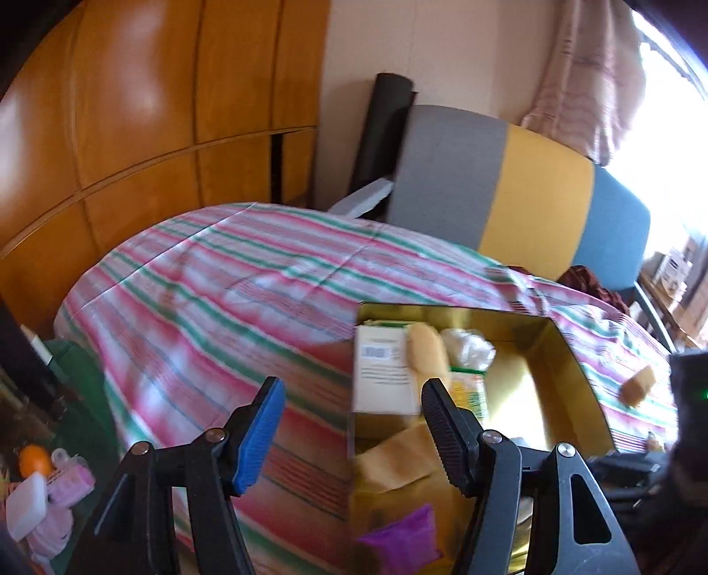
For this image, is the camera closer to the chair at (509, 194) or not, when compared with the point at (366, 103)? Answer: Yes.
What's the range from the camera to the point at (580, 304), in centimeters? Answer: Close to 41.9 centimeters.
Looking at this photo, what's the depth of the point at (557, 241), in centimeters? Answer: It's 77.6 centimeters away.
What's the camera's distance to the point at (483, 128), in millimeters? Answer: Its depth is about 741 millimeters.
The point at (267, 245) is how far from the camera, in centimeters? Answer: It's roughly 47.9 centimeters from the lens.
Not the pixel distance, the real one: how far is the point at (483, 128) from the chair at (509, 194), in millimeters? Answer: Just about 268 millimeters.
